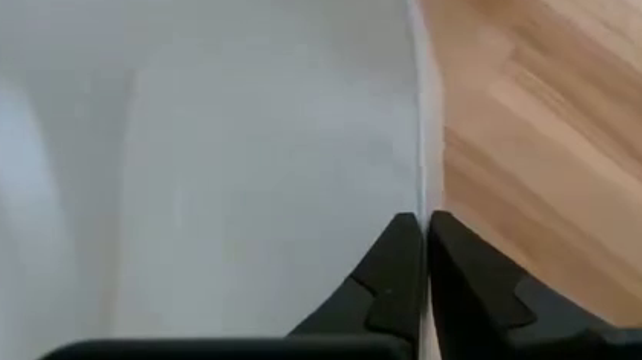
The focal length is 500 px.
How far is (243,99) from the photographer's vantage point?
0.767ft

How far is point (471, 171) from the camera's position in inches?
11.89

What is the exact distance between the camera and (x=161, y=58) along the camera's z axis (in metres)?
0.240

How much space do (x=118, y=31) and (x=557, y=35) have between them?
263mm

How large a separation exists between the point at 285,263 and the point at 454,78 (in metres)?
0.165

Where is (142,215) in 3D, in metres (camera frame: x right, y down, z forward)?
(-0.089, 0.018, 0.263)

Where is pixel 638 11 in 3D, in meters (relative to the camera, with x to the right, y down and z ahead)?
(0.217, -0.116, 0.309)

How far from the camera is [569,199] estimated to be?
29.7 cm

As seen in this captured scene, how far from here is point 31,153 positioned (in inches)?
10.13

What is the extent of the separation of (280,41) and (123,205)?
120 millimetres

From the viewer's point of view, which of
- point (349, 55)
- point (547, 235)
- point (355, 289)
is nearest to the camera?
point (355, 289)

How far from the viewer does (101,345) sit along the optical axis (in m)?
0.037

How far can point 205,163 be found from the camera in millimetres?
247

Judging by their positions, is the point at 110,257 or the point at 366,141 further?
the point at 110,257

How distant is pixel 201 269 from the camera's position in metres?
0.250

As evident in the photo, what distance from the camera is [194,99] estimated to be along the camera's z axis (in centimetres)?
24.2

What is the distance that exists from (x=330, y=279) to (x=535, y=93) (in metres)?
0.188

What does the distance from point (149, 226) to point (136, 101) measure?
63 mm

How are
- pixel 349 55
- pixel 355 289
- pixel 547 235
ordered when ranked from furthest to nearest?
pixel 547 235 → pixel 349 55 → pixel 355 289

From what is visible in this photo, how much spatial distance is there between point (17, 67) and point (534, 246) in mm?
290

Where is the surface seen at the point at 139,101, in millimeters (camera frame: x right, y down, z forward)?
(-88, -39, 253)

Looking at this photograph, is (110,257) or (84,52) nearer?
(84,52)

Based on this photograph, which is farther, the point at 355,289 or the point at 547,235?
the point at 547,235
